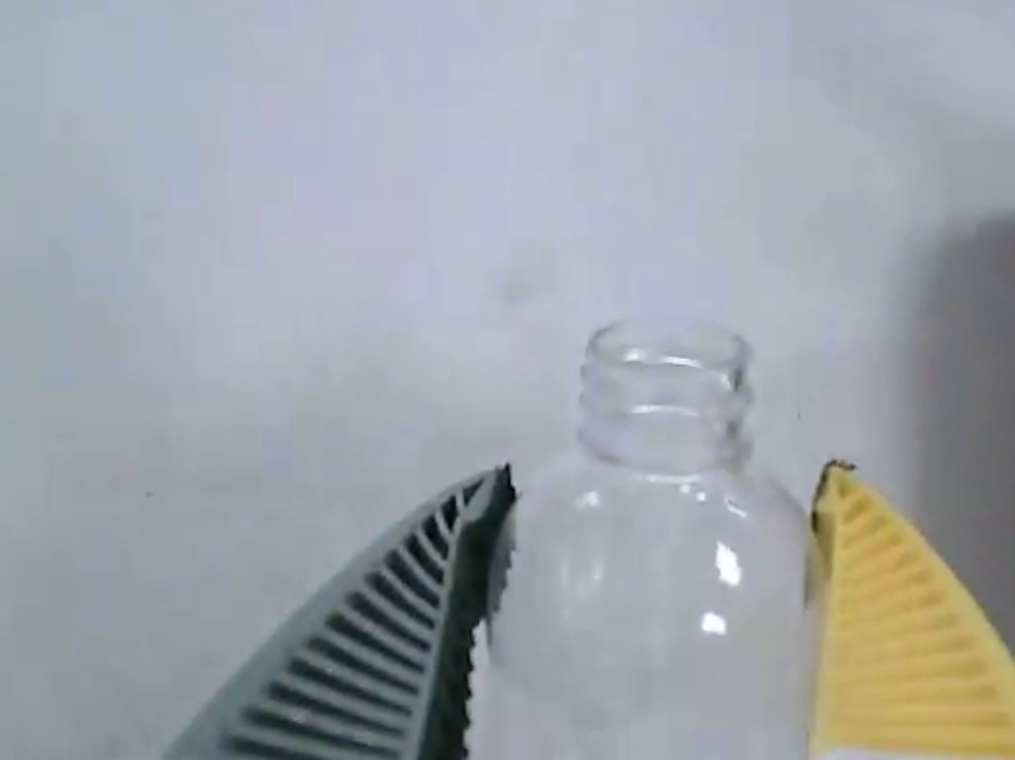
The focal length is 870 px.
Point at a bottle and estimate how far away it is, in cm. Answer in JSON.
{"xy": [649, 611], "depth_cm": 10.8}
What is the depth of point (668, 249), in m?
0.247
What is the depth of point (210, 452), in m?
0.207
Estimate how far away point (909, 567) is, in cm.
10.6
